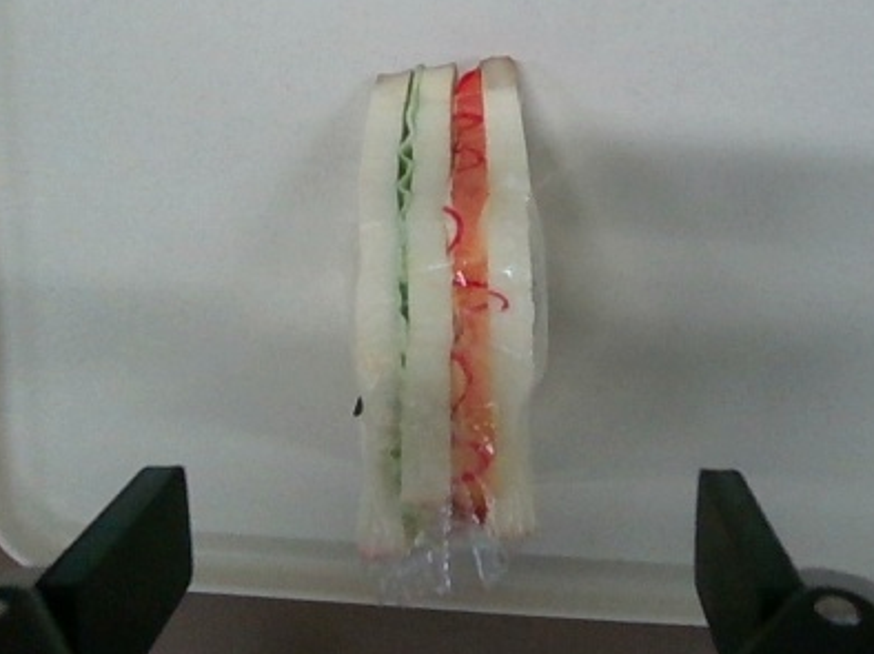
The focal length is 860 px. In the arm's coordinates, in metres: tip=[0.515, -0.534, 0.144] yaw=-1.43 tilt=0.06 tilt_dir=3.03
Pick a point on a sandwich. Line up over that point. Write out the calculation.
Sandwich: at (444, 329)
Going straight down, the gripper lands at: (469, 350)
Error right in the picture ≈ -0.007 m
Error up in the picture ≈ 0.006 m
Picture right, in the arm's axes = (cos(yaw), sin(yaw)) = (cos(-1.43), sin(-1.43)) = (0.140, -0.990)
Picture up, in the arm's axes = (-sin(yaw), cos(yaw)) = (0.990, 0.140)
Move = error right · picture right + error up · picture up = -0.007 · (0.140, -0.990) + 0.006 · (0.990, 0.140) = (0.005, 0.008) m
New position = tip + move = (0.515, -0.534) + (0.005, 0.008) = (0.520, -0.526) m
Length of the move = √(0.005² + 0.008²) = 0.009 m
Lined up before the move (within 0.02 m)? 0.009 < 0.02, so yes
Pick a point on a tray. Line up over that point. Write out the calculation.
Tray: at (819, 218)
Going straight down, the gripper lands at: (469, 350)
Error right in the picture ≈ 0.115 m
Error up in the picture ≈ 0.016 m
Picture right, in the arm's axes = (cos(yaw), sin(yaw)) = (cos(-1.43), sin(-1.43)) = (0.140, -0.990)
Picture up, in the arm's axes = (-sin(yaw), cos(yaw)) = (0.990, 0.140)
Move = error right · picture right + error up · picture up = 0.115 · (0.140, -0.990) + 0.016 · (0.990, 0.140) = (0.032, -0.112) m
New position = tip + move = (0.515, -0.534) + (0.032, -0.112) = (0.547, -0.646) m
Length of the move = √(0.032² + (-0.112)²) = 0.116 m
Lined up before the move (within 0.02 m)? 0.116 ≥ 0.02, so no
